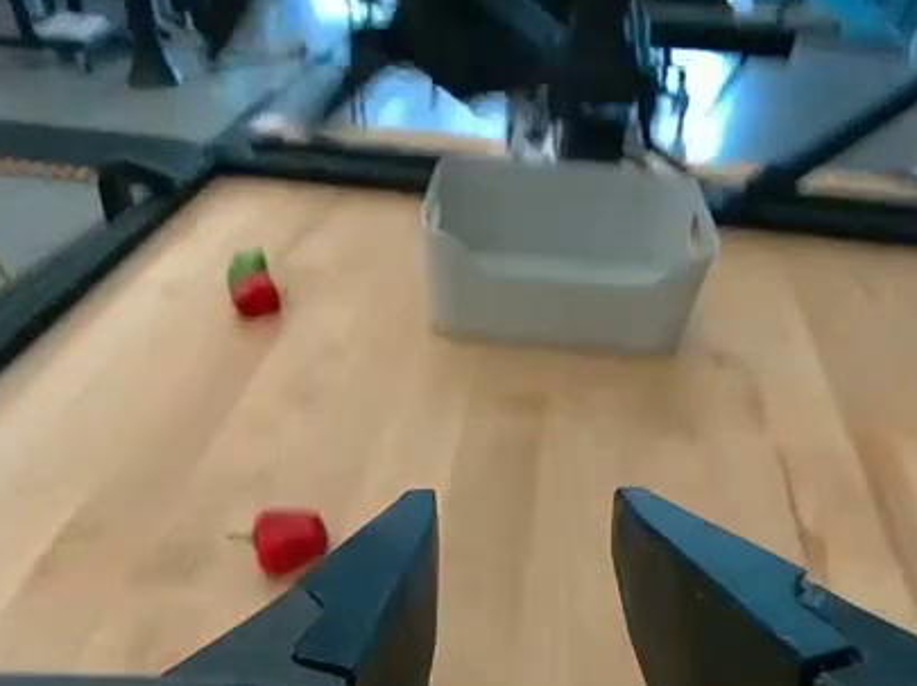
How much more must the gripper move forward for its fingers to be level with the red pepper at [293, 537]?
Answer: 0.21 metres.
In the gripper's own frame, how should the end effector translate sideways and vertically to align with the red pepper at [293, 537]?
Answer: Left: 0.09 metres, down: 0.12 metres.
